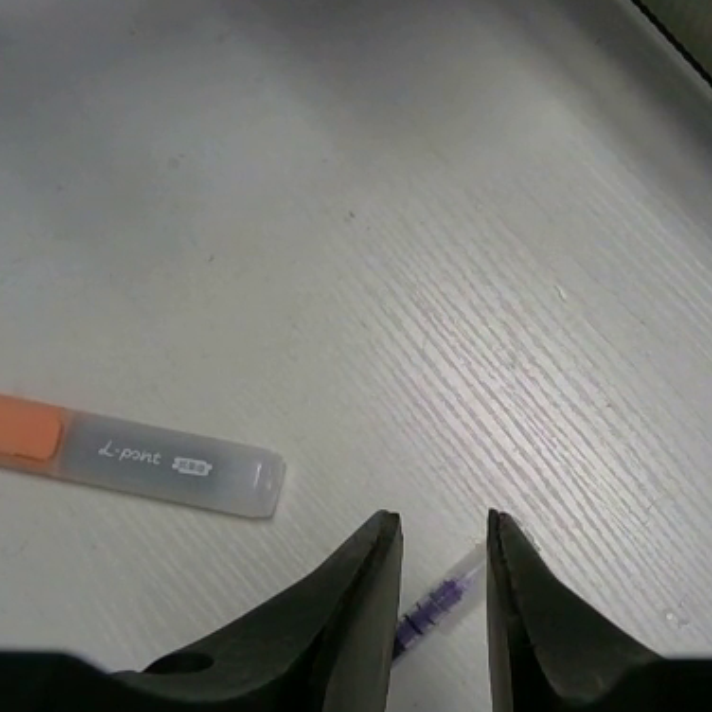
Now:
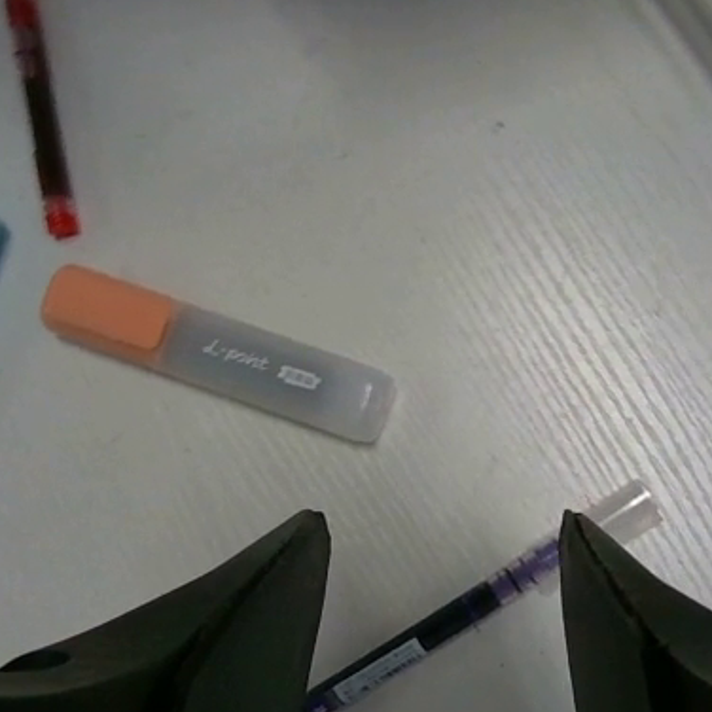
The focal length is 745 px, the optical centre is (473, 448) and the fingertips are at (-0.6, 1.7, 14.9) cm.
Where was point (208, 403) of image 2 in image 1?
[110, 501]
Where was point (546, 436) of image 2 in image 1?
[428, 488]
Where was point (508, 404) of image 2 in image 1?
[390, 464]
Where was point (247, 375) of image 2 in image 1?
[143, 471]
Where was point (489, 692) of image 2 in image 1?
out of view
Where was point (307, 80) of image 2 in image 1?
[172, 193]
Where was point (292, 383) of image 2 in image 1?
[186, 472]
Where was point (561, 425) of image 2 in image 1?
[440, 476]
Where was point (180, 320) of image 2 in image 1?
[73, 427]
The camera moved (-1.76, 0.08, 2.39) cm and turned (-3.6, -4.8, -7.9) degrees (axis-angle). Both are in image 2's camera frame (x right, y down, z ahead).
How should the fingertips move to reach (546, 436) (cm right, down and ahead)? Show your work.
Match in image 1: (428, 488)
Lens distortion: small
With the camera's turn undone = (428, 488) rotated by (3.6, 4.8, 7.9) degrees = (488, 439)
Shift in x = 488 − 546 = -58 px
Pixels from centre = 488 − 473 = 15 px
Depth = (focal length × move right − pixels from centre × move ahead) / shift = (745 × (-1.76) − 15 × 2.39) / (-58) = (-1311.2 − 35.85) / (-58) = -1347.05 / (-58) = 23.2 cm
Right of the camera = (x − centre x) × depth / focal length = (546 − 473) × 23.2 / 745 = 2.3 cm
Down from the camera = (y − centre y) × depth / focal length = (436 − 448) × 23.2 / 745 = -0.4 cm
Offset = (right, down, depth) − fingertips = (2.3, -0.4, 23.2) − (-0.6, 1.7, 14.9) = (2.9, -2.1, 8.3) cm
Between the fingers? no
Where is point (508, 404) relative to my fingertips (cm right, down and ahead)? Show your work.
Match in image 1: (390, 464)
Lens distortion: small
With the camera's turn undone = (390, 464) rotated by (3.6, 4.8, 7.9) degrees = (454, 410)
Shift in x = 454 − 508 = -54 px
Pixels from centre = 454 − 473 = -19 px
Depth = (focal length × move right − pixels from centre × move ahead) / shift = (745 × (-1.76) − (-19) × 2.39) / (-54) = (-1311.2 − (-45.41)) / (-54) = -1265.79 / (-54) = 23.4 cm
Right of the camera = (x − centre x) × depth / focal length = (508 − 473) × 23.4 / 745 = 1.1 cm
Down from the camera = (y − centre y) × depth / focal length = (404 − 448) × 23.4 / 745 = -1.4 cm
Offset = (right, down, depth) − fingertips = (1.1, -1.4, 23.4) − (-0.6, 1.7, 14.9) = (1.7, -3.1, 8.5) cm
Between the fingers? no
